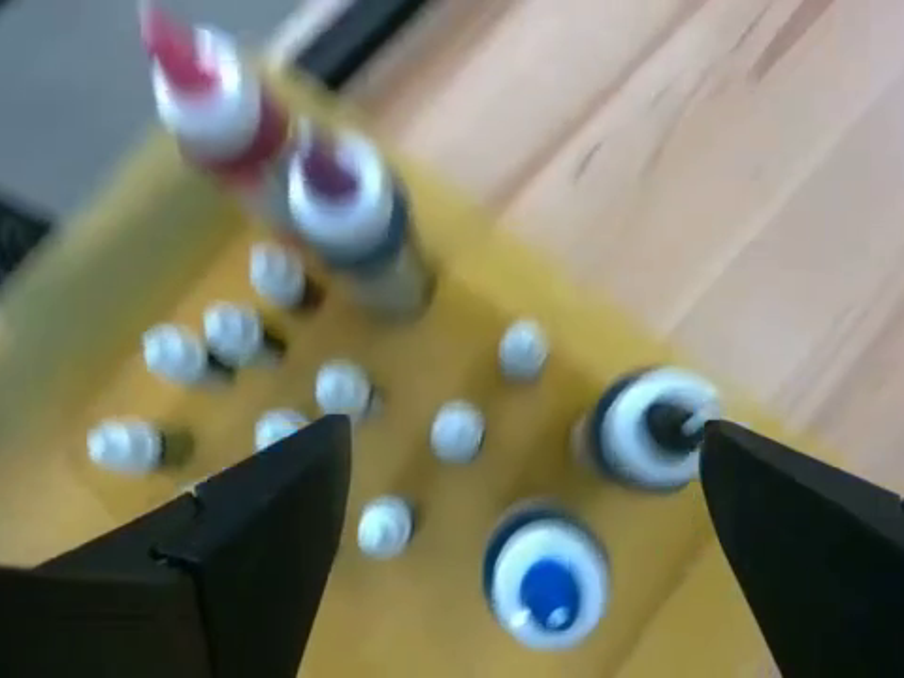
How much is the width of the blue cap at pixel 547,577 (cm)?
1.5 cm
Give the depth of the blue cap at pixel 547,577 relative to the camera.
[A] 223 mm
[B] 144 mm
[B]
